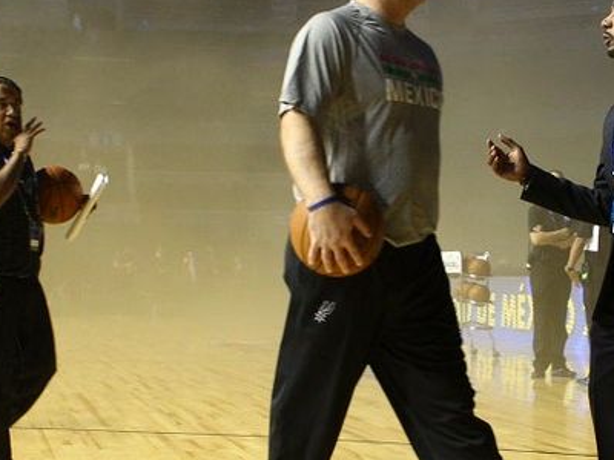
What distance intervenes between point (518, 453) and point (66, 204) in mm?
2548

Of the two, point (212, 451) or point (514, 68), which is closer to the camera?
point (212, 451)

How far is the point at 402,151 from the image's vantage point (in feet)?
9.86

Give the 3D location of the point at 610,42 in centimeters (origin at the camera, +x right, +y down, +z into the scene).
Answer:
(86, -53, 343)

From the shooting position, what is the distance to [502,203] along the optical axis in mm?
27964

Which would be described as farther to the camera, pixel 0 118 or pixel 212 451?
pixel 212 451

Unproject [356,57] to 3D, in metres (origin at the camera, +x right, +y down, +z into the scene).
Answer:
(0.12, -0.43, 3.00)

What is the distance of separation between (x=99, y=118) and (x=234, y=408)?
2255cm

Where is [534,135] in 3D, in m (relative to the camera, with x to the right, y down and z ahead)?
(5.09, -2.11, 26.96)

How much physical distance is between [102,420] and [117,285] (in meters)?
19.3

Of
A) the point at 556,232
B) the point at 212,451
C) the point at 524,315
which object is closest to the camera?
the point at 212,451

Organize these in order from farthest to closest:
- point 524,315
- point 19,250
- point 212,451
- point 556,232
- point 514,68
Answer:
point 514,68 > point 524,315 > point 556,232 > point 212,451 > point 19,250

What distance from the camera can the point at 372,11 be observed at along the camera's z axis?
3.09 m

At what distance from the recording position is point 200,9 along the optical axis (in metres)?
31.1

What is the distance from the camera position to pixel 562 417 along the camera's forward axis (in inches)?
294

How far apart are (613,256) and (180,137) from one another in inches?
1062

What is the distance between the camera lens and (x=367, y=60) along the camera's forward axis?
2.99 meters

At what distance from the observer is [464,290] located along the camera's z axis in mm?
13625

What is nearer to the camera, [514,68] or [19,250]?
[19,250]

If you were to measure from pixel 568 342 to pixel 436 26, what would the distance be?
1468 centimetres

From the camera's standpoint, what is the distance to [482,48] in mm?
26443

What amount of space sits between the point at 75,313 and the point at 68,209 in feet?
63.7

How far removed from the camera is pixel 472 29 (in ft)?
87.5
